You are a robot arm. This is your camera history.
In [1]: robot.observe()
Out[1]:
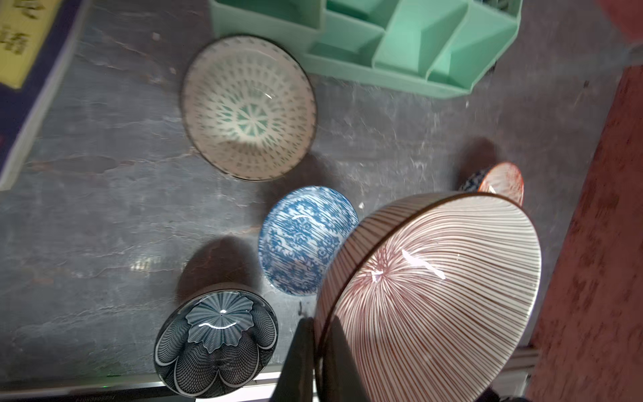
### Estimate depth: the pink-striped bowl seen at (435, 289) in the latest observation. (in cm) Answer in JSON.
{"answer_cm": 13.7}

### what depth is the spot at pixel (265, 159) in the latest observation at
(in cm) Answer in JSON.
{"answer_cm": 24.4}

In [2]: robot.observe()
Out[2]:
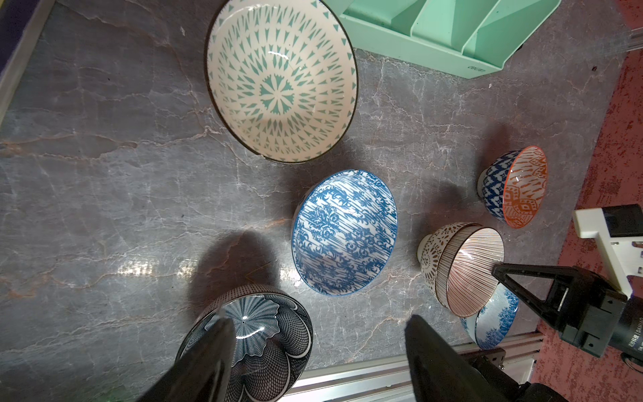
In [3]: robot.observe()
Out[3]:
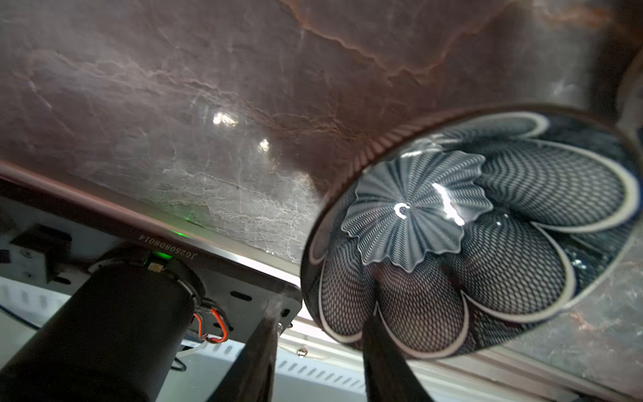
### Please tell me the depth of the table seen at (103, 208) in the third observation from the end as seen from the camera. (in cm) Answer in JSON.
{"answer_cm": 22.1}

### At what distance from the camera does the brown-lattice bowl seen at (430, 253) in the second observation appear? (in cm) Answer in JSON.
{"answer_cm": 29.1}

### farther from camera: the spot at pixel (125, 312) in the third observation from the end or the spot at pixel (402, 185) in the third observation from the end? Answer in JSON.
{"answer": "spot at pixel (402, 185) in the third observation from the end"}

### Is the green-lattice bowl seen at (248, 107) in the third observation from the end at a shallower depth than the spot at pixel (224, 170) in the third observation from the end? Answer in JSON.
{"answer": false}

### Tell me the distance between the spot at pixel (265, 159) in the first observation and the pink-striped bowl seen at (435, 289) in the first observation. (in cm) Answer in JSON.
{"answer_cm": 19.1}

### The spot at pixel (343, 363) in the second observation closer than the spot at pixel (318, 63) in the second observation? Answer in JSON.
{"answer": false}

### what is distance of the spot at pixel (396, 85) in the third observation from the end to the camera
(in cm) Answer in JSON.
{"answer_cm": 30.2}

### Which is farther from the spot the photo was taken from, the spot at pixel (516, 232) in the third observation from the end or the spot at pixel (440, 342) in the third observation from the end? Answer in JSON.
{"answer": "spot at pixel (440, 342) in the third observation from the end"}

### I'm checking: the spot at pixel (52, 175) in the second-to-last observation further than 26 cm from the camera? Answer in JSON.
{"answer": false}

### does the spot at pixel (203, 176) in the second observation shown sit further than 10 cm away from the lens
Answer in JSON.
{"answer": true}

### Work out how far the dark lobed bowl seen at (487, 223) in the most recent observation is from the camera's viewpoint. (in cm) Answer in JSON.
{"answer_cm": 11.3}

